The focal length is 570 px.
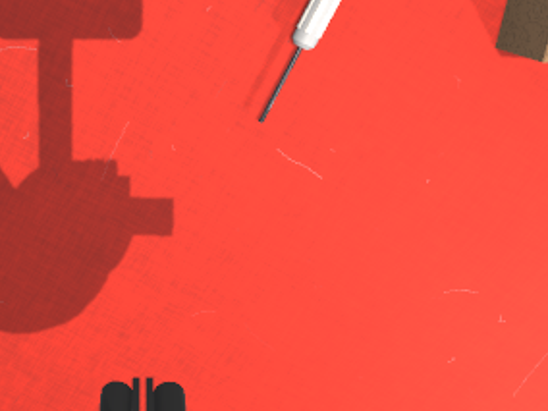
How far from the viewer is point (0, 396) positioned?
464 mm

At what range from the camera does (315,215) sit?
0.440m

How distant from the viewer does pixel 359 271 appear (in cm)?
46.6

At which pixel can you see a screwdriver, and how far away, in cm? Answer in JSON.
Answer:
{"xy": [313, 24], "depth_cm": 36.2}

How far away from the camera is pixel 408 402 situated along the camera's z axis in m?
0.527

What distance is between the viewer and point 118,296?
1.450 ft

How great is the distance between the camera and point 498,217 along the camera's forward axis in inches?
18.30
